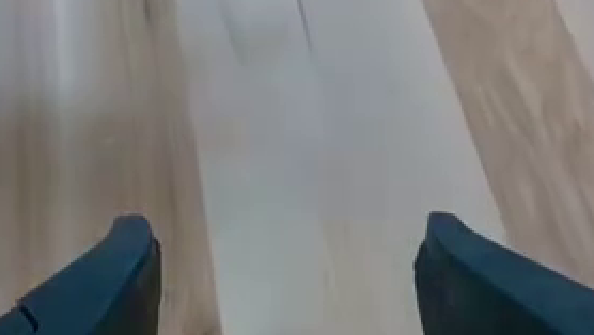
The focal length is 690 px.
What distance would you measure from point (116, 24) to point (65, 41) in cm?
1.9

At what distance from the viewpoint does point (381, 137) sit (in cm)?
22.5

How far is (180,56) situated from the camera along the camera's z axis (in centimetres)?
23.5

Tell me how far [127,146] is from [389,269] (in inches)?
3.53

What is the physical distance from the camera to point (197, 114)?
225 millimetres

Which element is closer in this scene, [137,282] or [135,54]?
[137,282]

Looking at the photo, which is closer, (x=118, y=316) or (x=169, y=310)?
(x=118, y=316)

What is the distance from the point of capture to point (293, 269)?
0.204 metres

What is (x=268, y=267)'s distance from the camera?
0.204m

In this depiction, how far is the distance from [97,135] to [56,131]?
0.014 m

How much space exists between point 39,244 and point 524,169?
15.0 cm

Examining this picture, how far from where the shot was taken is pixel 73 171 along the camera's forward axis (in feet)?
0.701

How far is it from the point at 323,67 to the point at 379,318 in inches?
3.39

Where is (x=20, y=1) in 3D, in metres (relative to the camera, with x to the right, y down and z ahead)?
(-0.102, -0.061, 0.242)

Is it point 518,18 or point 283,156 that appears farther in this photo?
point 518,18

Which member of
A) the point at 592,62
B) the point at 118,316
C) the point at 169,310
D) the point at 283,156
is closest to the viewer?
the point at 118,316

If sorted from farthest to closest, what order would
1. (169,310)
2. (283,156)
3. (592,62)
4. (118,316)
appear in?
1. (592,62)
2. (283,156)
3. (169,310)
4. (118,316)

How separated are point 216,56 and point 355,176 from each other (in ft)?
0.208

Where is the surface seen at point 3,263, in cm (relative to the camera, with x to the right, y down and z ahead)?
(-8.8, 2.9, 19.9)

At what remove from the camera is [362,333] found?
0.197 m

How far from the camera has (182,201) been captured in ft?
0.693

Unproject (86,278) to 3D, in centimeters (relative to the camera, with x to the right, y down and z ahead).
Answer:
(-2.5, 1.3, 8.1)

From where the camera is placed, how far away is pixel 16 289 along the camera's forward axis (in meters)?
0.196
